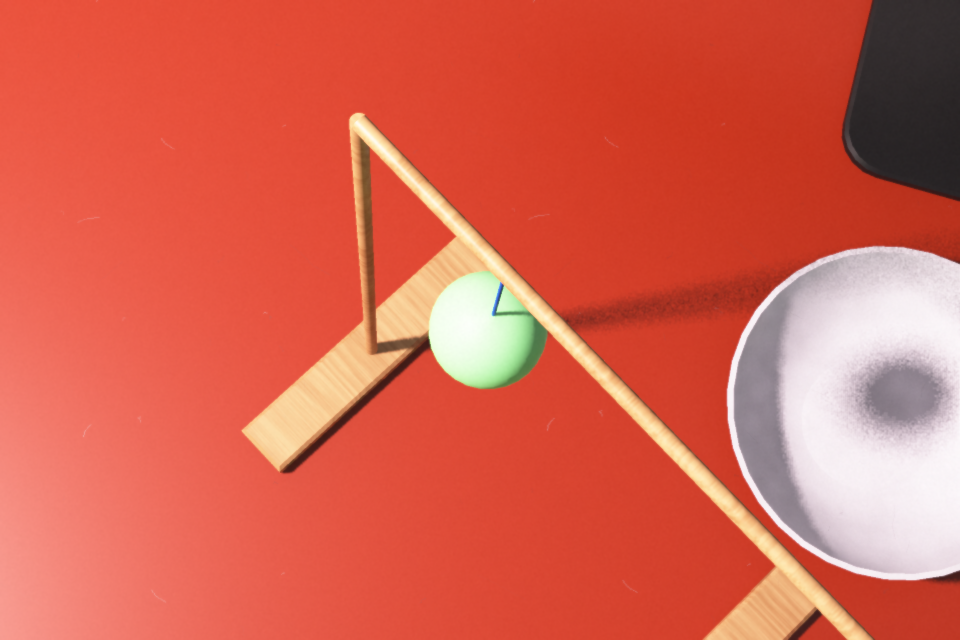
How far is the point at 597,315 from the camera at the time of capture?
0.889 metres

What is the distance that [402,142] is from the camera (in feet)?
2.968

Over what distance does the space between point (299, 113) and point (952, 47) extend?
0.375 metres

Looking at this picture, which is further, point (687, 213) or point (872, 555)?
point (687, 213)

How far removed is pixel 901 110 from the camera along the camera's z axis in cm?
91.4

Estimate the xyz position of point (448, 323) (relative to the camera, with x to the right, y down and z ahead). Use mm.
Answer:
(-11, 1, 566)

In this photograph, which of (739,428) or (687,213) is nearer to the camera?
(739,428)

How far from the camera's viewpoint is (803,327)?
87.6 centimetres

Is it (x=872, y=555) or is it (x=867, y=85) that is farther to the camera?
(x=867, y=85)

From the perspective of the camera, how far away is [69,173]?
0.890 meters

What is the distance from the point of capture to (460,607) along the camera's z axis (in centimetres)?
85.1

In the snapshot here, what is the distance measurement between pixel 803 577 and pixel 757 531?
0.063 ft

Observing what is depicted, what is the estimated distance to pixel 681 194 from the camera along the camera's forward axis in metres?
0.907

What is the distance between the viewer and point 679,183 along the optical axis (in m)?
0.908

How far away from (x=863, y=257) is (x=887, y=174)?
0.076 meters

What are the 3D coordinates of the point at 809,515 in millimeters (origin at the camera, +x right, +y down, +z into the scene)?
(174, 103, 852)

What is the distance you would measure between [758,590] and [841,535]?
0.172 feet
